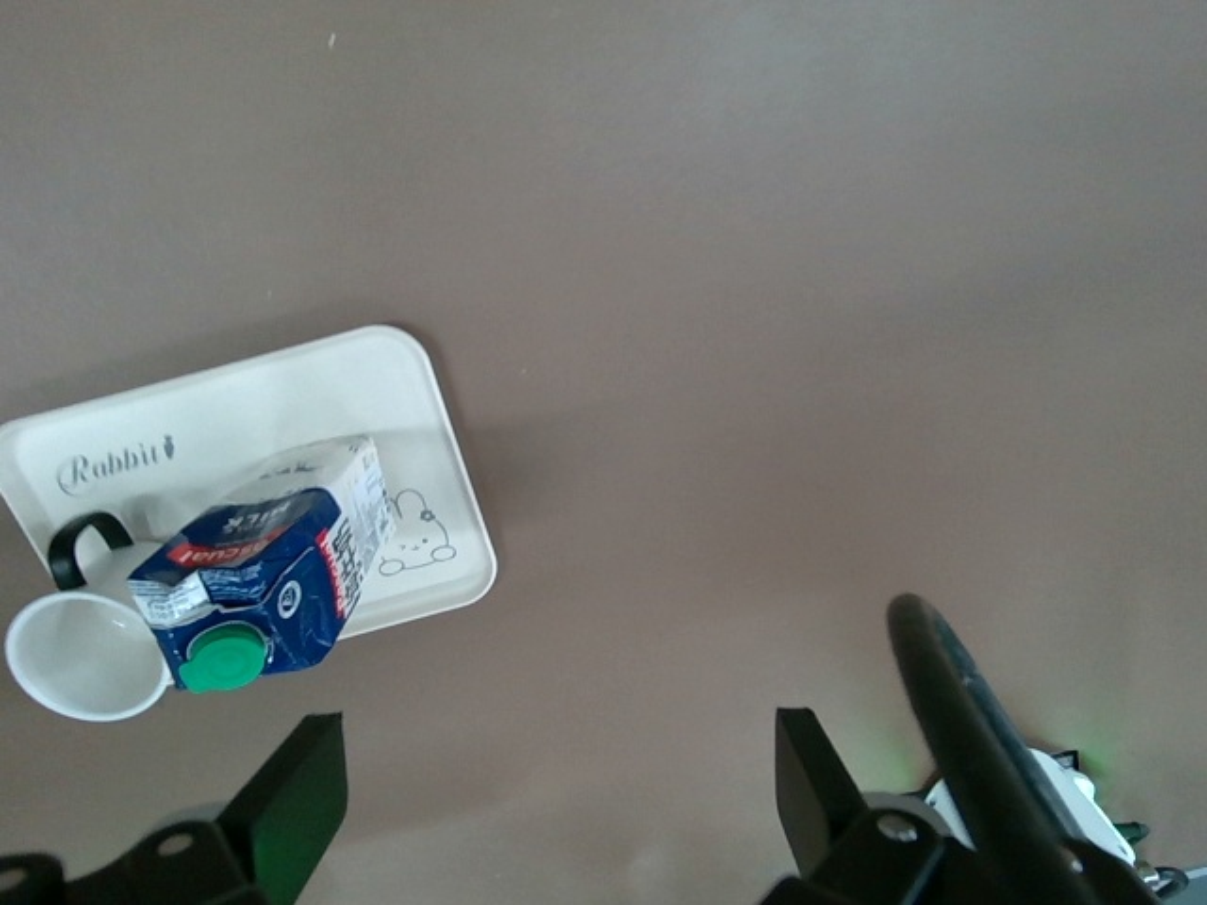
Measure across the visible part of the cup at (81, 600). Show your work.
Physical size ≈ 13.4 cm
Opposite edges: (73, 521), (94, 721)
Apparent size = √((94 - 73)² + (721 - 521)²) = 201 px
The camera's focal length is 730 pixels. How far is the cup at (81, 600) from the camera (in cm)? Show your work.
Distance from the camera = focal length × physical size / apparent size = 730 × 13.4 / 201 = 48.7 cm
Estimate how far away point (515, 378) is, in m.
0.51
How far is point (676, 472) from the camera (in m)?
0.55
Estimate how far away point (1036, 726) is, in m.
0.67
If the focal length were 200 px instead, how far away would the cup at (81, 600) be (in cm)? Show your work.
Distance from the camera = focal length × physical size / apparent size = 200 × 13.4 / 201 = 13.3 cm
